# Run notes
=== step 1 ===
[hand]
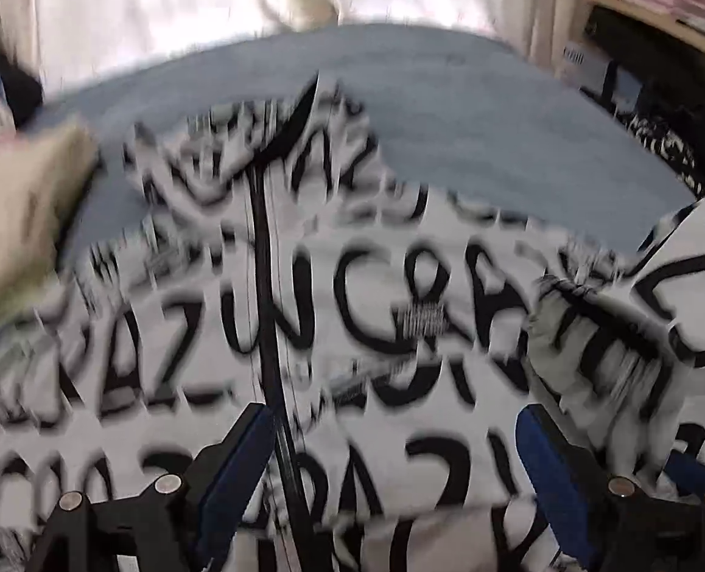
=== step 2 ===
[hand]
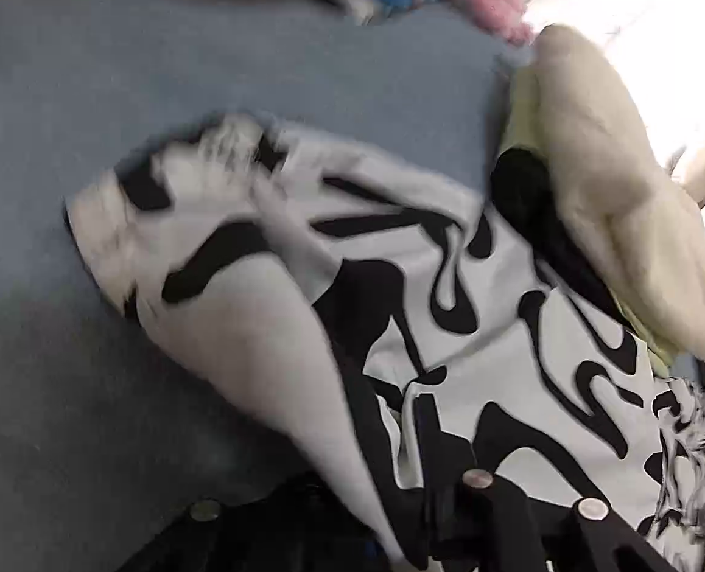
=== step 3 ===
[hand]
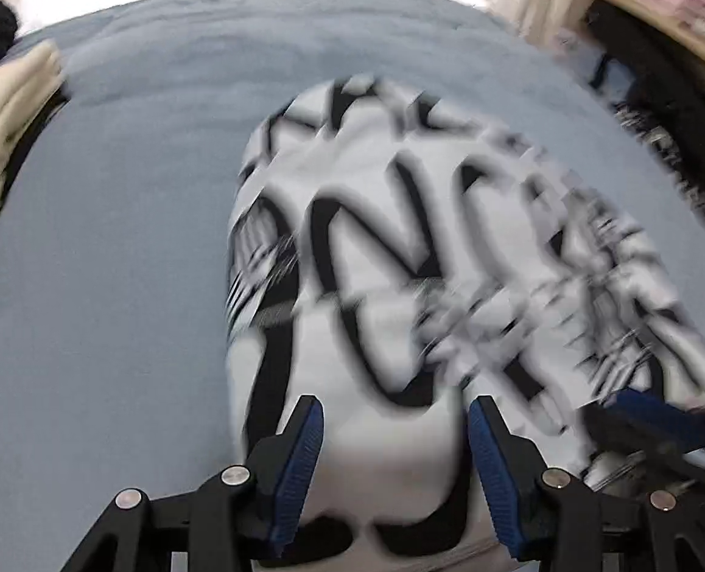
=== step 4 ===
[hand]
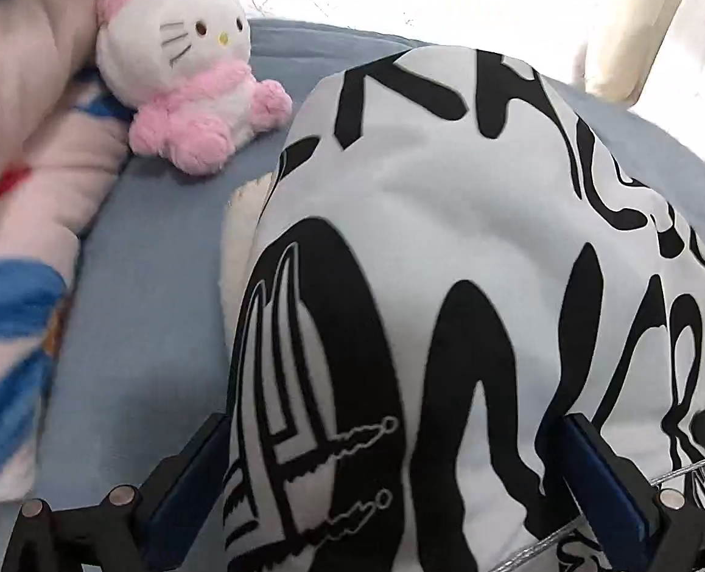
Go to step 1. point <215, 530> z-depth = 65 millimetres.
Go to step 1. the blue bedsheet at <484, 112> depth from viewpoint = 518 millimetres.
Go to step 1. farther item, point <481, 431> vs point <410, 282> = Point <410, 282>.
